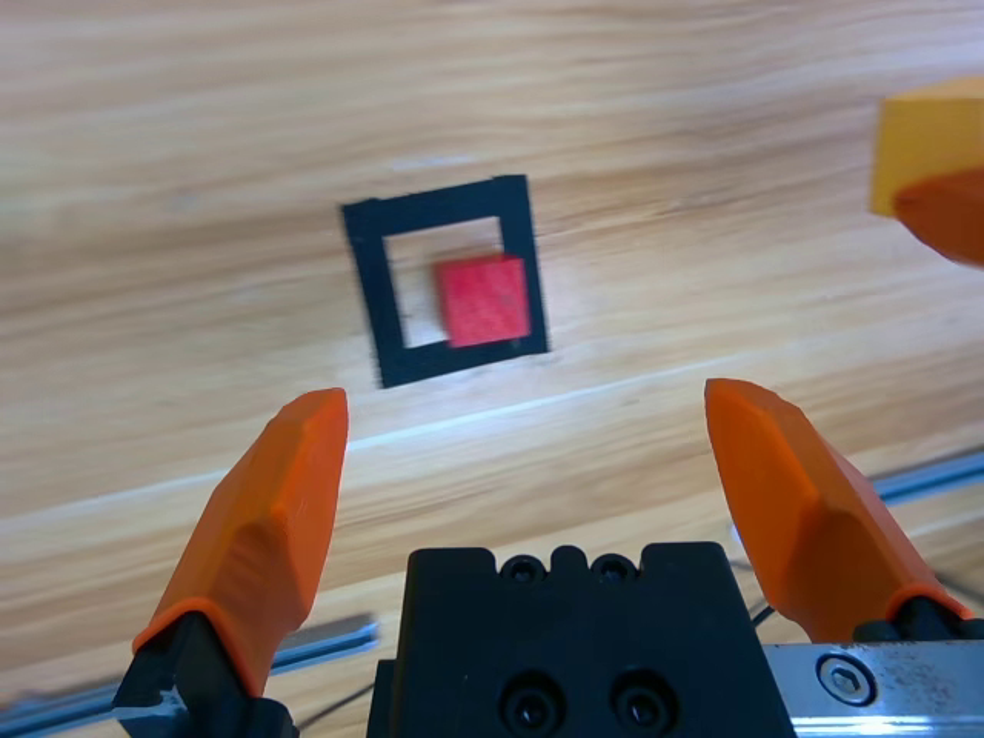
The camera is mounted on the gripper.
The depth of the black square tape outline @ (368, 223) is 12.6 inches.
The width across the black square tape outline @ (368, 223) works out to 3.9 inches.
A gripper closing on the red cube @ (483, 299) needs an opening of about 1.7 inches.
